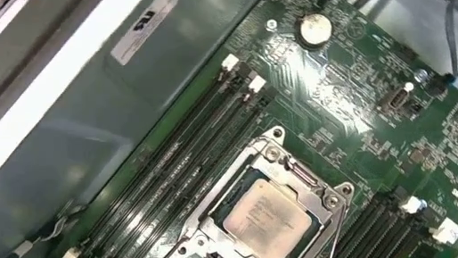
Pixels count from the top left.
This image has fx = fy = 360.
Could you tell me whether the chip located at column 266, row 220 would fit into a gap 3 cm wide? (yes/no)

no

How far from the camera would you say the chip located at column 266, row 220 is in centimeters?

21.2

